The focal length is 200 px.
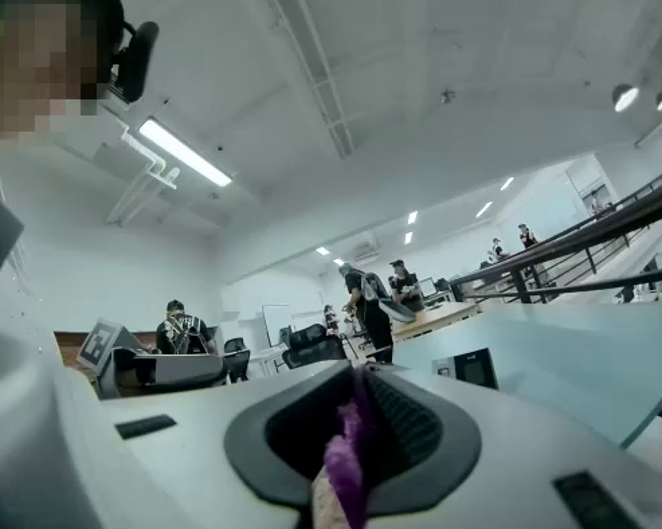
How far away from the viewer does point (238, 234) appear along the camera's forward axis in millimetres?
3603

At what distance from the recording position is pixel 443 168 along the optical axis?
8.559ft

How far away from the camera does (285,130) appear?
2.446m

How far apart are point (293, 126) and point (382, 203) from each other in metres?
1.660

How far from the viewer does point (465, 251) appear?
15.989 ft

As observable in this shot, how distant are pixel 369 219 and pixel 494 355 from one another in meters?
2.553

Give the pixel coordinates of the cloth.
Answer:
(347, 462)

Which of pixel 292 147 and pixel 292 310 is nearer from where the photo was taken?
pixel 292 147

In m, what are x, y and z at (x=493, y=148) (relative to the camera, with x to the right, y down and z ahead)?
(2.560, -1.879, 2.339)

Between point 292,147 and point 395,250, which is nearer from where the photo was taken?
point 292,147

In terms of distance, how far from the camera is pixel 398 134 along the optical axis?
9.382 ft

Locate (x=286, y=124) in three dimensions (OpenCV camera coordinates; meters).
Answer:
(-0.628, -1.844, 2.348)

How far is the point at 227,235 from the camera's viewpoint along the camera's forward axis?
3.689 meters

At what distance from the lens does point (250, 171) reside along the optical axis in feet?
9.658

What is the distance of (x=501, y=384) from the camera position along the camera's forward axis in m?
0.356

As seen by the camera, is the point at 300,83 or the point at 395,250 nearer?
the point at 300,83

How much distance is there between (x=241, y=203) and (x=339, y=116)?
7.465ft

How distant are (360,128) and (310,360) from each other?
125.96 inches
